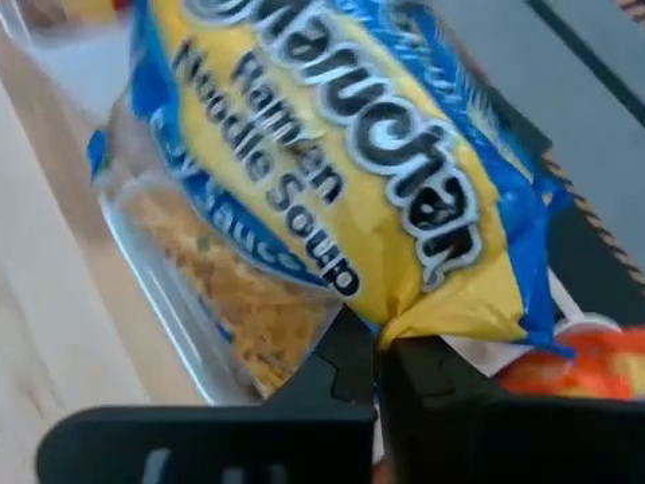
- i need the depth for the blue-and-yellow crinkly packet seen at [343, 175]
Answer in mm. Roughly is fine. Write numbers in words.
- Ninety millimetres.
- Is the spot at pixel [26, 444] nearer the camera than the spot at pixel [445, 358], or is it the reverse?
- The spot at pixel [445, 358].
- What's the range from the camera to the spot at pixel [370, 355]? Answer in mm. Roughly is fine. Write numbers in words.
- Seventy-five millimetres.
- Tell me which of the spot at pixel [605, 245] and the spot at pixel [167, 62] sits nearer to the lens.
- The spot at pixel [167, 62].
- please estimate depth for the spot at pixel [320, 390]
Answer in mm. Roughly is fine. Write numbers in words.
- Sixty-two millimetres.
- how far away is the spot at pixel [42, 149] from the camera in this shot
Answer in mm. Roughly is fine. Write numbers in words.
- Two hundred ninety-nine millimetres.
